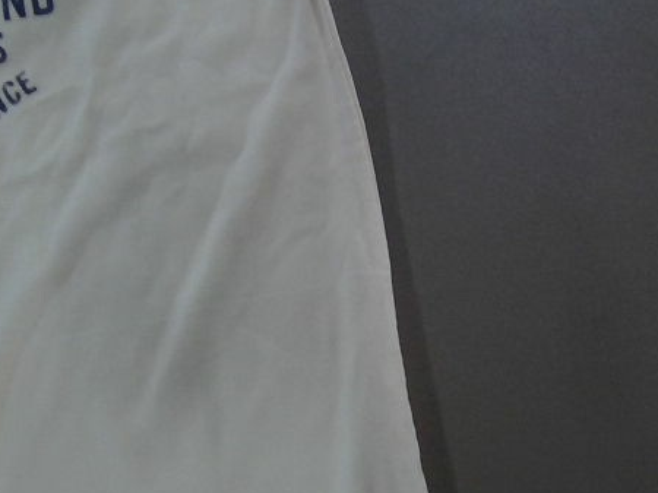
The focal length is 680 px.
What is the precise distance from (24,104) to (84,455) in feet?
0.445

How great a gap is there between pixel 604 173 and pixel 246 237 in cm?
12.5

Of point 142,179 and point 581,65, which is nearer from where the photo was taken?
point 581,65

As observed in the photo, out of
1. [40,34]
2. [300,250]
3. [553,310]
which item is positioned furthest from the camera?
[40,34]

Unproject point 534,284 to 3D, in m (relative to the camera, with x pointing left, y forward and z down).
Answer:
(-0.068, 0.220, 0.013)

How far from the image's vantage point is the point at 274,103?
25.3 centimetres

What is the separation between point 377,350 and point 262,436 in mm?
48

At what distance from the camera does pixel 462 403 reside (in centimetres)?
21.7

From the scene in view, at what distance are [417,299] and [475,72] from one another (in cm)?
8.4

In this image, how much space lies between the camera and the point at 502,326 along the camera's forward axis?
220mm

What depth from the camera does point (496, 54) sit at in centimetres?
24.0

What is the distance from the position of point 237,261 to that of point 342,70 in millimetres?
78

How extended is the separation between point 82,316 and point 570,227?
17.4 cm

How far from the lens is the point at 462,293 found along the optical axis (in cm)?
22.4

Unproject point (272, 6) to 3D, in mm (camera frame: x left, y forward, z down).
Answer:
(21, 262, -91)

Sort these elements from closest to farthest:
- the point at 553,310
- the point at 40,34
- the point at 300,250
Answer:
1. the point at 553,310
2. the point at 300,250
3. the point at 40,34

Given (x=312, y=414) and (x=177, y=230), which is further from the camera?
(x=177, y=230)

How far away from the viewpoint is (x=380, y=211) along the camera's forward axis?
0.235 meters

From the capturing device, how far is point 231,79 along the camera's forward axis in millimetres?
259

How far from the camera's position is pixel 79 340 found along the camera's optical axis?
245 mm

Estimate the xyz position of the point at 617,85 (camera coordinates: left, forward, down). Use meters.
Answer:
(-0.099, 0.229, -0.055)

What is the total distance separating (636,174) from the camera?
222 mm

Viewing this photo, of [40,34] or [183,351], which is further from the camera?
[40,34]
